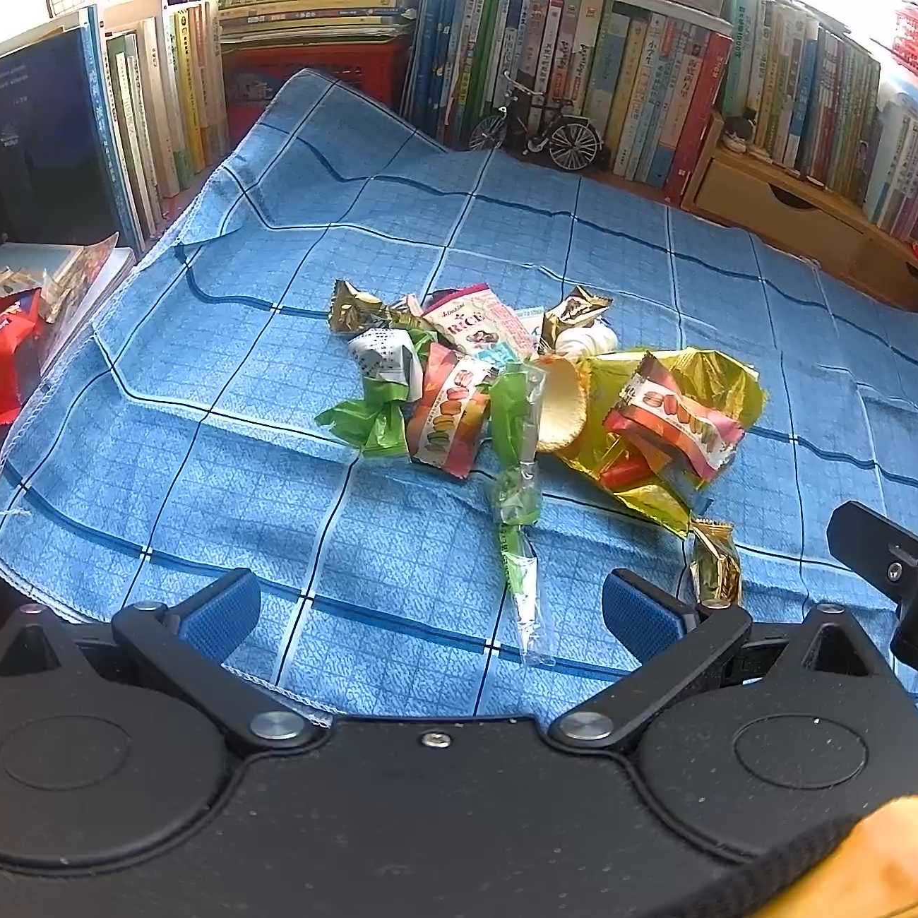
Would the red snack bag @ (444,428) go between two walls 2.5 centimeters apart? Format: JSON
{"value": false}

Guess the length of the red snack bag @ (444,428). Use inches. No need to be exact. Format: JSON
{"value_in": 3}

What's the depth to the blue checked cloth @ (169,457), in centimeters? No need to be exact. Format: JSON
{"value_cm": 32}

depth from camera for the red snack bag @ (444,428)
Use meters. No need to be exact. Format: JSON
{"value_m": 0.32}

